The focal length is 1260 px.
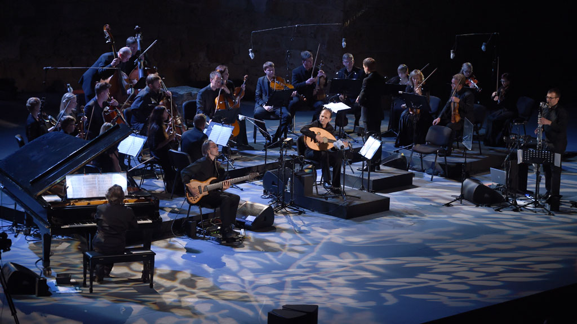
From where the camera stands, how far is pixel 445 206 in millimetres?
17500

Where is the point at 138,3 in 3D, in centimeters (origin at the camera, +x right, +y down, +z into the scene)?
(-333, -353, 2802)

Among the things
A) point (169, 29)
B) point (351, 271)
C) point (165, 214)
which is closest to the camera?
point (351, 271)

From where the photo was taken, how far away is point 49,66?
26.6 meters

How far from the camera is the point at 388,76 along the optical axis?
34281mm

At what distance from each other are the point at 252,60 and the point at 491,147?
9.31 metres

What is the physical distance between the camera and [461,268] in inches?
511

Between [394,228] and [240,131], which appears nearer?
[394,228]

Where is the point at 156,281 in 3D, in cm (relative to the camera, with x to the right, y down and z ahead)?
(-126, 114, 1200)

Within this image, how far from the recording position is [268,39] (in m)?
32.4

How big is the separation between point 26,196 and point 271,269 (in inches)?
103

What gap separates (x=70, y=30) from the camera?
87.4 ft

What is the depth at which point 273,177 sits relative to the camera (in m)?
17.4

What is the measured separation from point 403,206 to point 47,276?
680 cm

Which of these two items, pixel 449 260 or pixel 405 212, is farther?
pixel 405 212

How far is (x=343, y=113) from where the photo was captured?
22.3m

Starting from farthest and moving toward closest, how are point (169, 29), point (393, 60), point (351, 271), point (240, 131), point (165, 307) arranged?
point (393, 60) → point (169, 29) → point (240, 131) → point (351, 271) → point (165, 307)

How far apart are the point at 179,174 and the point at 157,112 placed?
3.16ft

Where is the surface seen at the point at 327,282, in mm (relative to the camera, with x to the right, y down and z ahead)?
(379, 1163, 12156)

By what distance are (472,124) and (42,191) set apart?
37.4ft

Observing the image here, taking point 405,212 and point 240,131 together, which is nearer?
point 405,212

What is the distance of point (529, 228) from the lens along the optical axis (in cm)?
1573

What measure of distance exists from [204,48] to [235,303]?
64.9 ft
